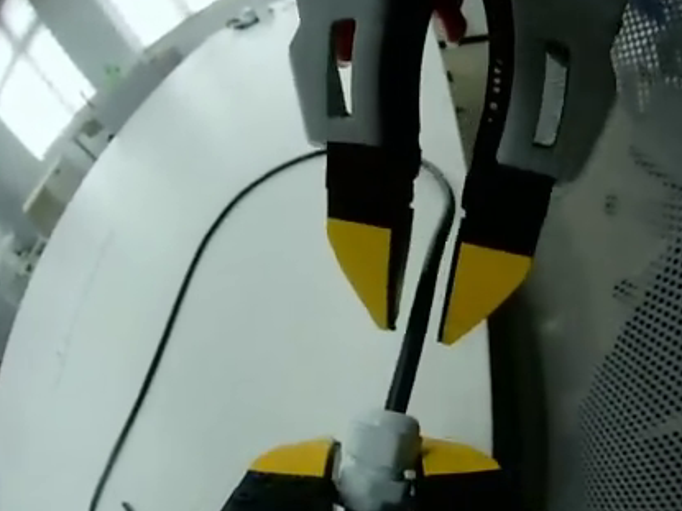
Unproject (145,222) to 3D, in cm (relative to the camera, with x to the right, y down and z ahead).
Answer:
(-29.9, -5.5, 47.1)

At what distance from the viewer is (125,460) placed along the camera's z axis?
0.806ft

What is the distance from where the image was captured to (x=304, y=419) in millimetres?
208

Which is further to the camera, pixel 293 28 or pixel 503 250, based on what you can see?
pixel 293 28

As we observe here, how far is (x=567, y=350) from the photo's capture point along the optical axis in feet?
0.534

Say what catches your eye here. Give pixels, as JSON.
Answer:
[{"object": "white cable gland", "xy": [380, 465]}, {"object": "black cable", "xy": [408, 339]}]

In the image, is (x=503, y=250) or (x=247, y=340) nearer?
(x=503, y=250)

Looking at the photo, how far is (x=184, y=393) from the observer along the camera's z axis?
0.260 m

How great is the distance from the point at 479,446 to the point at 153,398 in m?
0.280

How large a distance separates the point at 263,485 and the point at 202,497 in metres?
0.199

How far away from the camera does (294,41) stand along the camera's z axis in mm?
81

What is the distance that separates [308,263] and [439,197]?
0.388 ft

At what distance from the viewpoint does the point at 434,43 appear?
442 millimetres

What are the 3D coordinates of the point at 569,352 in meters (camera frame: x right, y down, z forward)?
(0.130, 0.054, 0.162)

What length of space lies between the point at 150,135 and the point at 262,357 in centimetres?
78.1

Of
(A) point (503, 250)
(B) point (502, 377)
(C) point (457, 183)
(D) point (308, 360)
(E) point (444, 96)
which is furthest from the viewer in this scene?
(E) point (444, 96)

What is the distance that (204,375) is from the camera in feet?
0.861

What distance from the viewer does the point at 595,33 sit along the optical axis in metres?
0.048
